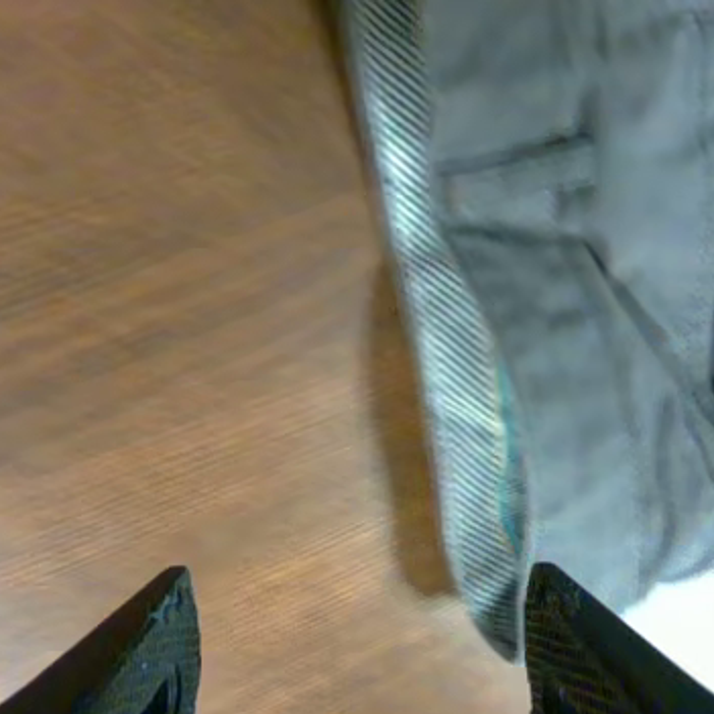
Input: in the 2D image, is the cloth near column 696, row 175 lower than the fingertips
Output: no
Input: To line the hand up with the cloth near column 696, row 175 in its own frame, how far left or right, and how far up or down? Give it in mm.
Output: right: 106mm; up: 35mm
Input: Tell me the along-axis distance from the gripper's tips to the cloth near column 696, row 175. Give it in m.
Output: about 0.146m
